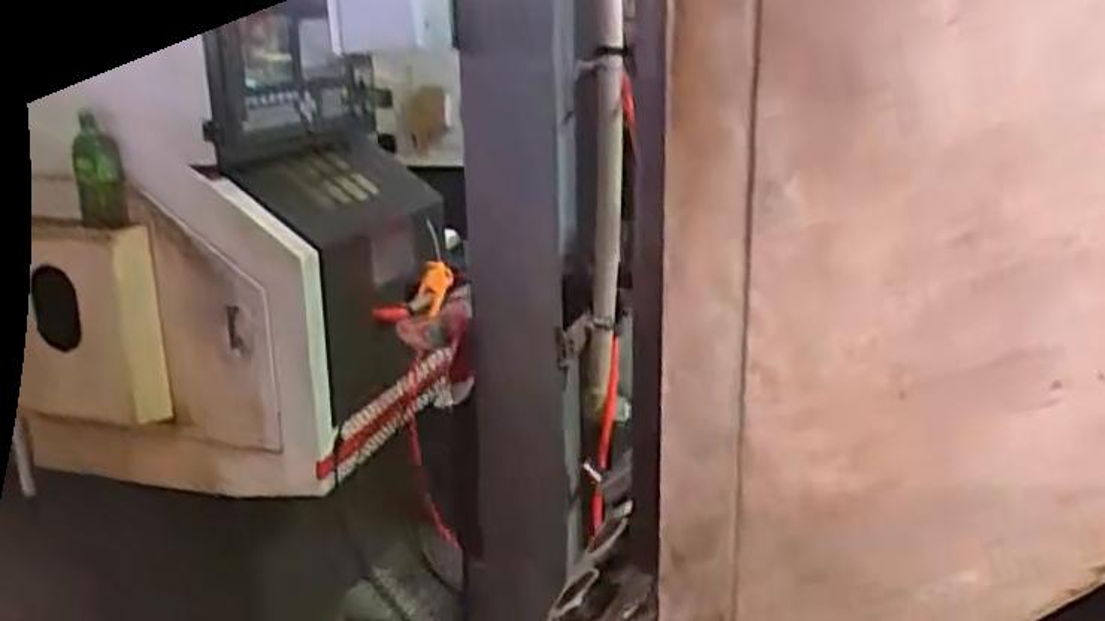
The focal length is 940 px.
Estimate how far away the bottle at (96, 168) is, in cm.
174.7
